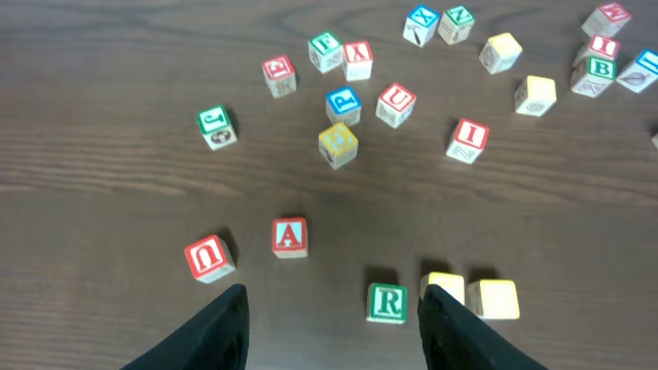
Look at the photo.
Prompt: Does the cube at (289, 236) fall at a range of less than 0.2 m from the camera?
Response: No

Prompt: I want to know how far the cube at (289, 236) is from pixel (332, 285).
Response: 0.062 m

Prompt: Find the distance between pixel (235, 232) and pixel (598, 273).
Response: 0.351 m

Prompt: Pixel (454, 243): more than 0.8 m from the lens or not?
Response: No

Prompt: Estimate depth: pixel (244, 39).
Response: 0.429 m

